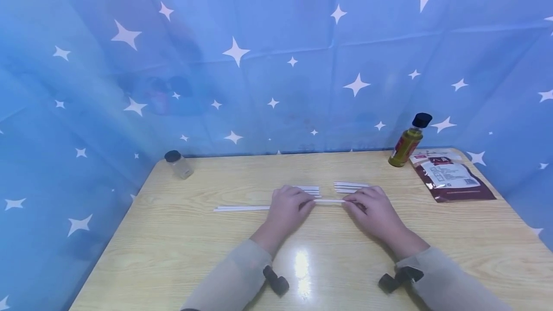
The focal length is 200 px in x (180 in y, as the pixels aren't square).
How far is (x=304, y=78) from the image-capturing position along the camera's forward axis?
1.633 ft

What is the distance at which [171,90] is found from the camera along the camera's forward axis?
546mm

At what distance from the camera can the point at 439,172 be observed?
0.550 m

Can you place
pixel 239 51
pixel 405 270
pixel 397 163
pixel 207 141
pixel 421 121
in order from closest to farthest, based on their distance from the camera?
pixel 405 270 → pixel 239 51 → pixel 421 121 → pixel 397 163 → pixel 207 141

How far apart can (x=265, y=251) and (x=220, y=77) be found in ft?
1.496

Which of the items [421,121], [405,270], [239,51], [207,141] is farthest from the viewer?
[207,141]

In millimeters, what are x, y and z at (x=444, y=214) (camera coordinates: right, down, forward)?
(414, 156, 484)

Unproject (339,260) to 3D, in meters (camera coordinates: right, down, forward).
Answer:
(0.149, 0.251, 0.439)

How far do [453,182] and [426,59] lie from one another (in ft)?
1.133

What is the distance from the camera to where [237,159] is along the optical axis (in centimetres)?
69.8

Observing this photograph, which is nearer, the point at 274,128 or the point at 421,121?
the point at 421,121

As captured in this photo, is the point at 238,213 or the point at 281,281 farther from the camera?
the point at 238,213

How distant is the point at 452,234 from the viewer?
0.450 metres

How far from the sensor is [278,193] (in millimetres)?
514

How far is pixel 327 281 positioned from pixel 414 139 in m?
0.425

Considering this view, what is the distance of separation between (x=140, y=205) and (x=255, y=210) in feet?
1.140

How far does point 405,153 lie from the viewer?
56.4 cm

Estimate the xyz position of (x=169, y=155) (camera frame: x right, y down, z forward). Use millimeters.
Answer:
(-299, 0, 605)

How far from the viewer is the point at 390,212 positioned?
441mm

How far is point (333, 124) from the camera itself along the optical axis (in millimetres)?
597

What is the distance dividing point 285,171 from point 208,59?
15.34 inches

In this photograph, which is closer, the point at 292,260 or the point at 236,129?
the point at 292,260

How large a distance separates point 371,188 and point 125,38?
0.663 m
